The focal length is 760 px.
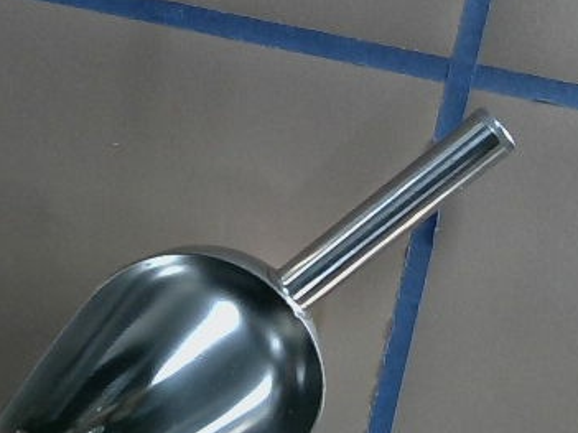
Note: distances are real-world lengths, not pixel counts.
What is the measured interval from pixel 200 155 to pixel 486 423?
169 millimetres

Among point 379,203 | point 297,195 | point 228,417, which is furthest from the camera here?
point 297,195

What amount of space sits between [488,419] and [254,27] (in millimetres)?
195

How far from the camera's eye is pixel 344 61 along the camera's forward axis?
1.031ft

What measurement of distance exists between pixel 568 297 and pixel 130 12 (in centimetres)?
21.9

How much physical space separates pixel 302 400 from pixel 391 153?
0.353 ft

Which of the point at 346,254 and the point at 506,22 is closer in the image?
the point at 346,254

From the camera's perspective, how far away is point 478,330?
1.077ft

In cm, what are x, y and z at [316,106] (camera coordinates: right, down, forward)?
(1.1, -4.6, 31.6)

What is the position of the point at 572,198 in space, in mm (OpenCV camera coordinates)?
(118, -8, 323)

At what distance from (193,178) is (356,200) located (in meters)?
0.069

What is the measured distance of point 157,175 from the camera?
31.8 cm

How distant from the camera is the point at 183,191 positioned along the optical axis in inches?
12.57

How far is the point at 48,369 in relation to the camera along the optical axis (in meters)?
0.296

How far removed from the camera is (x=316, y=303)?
32.5cm

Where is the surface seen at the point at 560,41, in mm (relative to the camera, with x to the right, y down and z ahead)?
(111, -71, 316)

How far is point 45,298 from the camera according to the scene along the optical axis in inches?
12.70

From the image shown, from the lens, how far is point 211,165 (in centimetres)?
31.8

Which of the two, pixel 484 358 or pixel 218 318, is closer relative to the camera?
pixel 218 318

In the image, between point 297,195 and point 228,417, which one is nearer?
point 228,417

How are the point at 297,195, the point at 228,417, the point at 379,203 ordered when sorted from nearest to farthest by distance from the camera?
the point at 379,203 < the point at 228,417 < the point at 297,195

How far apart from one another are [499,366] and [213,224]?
137 mm

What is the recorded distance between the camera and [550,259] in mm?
326
